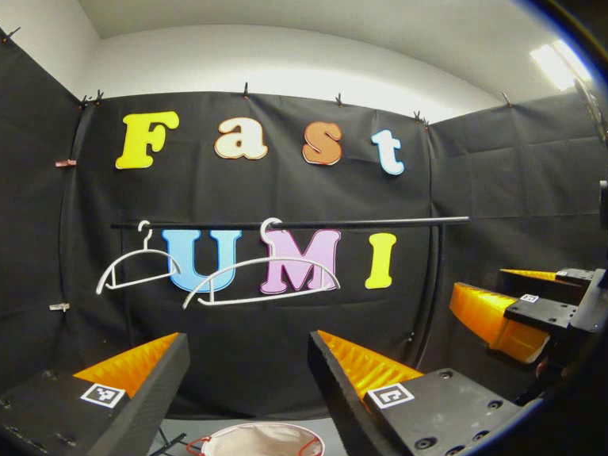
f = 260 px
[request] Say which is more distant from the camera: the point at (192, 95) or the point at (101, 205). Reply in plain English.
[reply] Between the point at (192, 95) and the point at (101, 205), the greater distance from the camera belongs to the point at (192, 95).
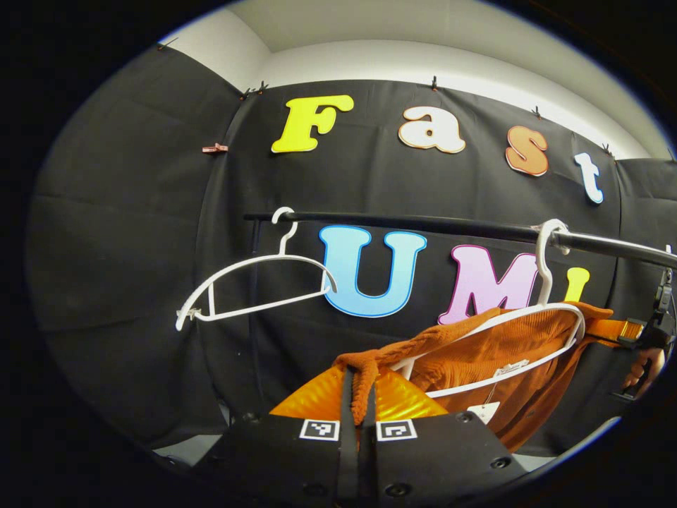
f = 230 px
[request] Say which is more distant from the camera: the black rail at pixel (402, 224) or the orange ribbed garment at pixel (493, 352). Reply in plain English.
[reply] Between the black rail at pixel (402, 224) and the orange ribbed garment at pixel (493, 352), the greater distance from the camera belongs to the black rail.
